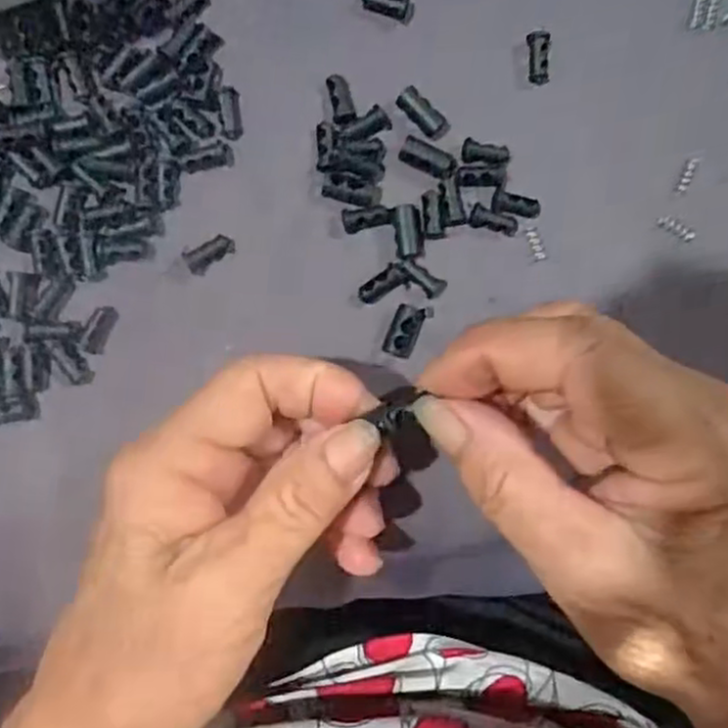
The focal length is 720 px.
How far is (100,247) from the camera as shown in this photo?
9.74 inches

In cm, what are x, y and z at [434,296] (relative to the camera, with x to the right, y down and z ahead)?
(2.5, -2.4, 25.5)

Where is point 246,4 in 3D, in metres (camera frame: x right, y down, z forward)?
(-0.041, -0.126, 0.252)

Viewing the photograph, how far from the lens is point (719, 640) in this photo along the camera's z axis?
0.168 meters

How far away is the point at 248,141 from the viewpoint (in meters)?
0.254

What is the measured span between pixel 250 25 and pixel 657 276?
0.557 feet

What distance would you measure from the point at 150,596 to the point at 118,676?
0.019m

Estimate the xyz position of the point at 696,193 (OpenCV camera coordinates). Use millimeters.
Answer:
(122, -63, 265)

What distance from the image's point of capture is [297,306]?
25.9cm

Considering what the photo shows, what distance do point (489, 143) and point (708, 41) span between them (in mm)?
92

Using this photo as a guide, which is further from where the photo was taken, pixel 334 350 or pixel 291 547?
pixel 334 350

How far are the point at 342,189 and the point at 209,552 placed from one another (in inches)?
5.26

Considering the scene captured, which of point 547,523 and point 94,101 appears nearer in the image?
point 547,523

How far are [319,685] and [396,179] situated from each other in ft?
0.697

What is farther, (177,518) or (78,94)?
(78,94)

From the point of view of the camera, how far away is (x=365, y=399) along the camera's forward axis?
20.7 cm

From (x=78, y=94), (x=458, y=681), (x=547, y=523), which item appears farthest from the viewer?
(x=458, y=681)

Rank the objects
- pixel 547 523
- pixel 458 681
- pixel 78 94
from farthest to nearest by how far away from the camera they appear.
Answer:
pixel 458 681
pixel 78 94
pixel 547 523

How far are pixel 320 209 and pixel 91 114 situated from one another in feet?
0.276

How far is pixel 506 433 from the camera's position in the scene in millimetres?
178

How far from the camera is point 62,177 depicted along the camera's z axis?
0.808 feet

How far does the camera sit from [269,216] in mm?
256

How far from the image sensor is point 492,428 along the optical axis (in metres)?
0.179
